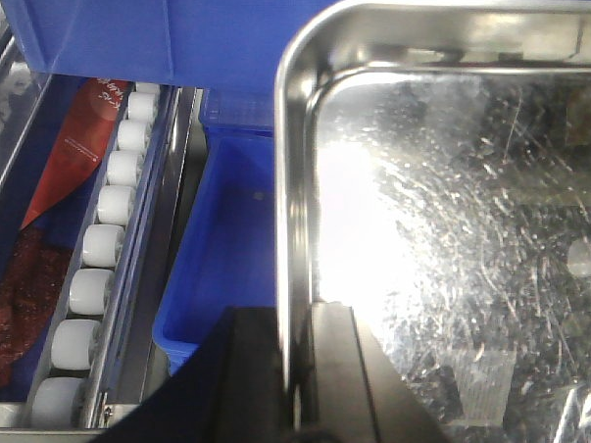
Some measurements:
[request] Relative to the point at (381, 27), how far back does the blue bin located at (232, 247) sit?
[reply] 27.2in
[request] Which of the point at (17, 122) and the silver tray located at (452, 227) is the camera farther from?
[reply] the point at (17, 122)
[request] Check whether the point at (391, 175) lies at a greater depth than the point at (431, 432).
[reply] yes
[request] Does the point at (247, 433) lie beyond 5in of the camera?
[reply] no
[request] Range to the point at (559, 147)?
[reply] 7.5in
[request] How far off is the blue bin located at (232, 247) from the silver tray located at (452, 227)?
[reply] 27.6in
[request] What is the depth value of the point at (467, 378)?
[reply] 6.8in
